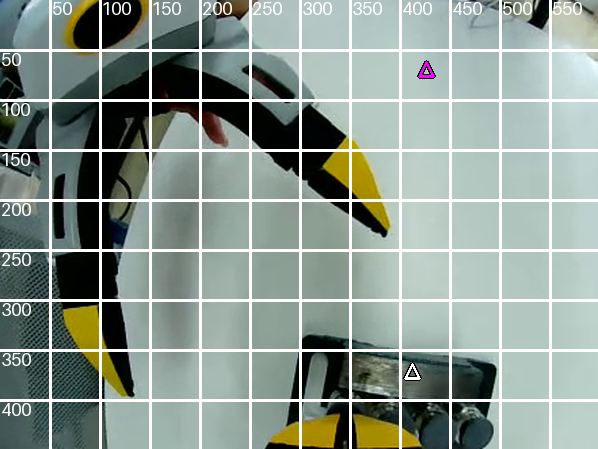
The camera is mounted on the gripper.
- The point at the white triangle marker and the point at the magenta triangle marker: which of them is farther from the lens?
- The point at the magenta triangle marker, by depth.
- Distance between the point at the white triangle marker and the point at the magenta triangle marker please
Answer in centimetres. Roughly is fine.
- Around 28 centimeters.
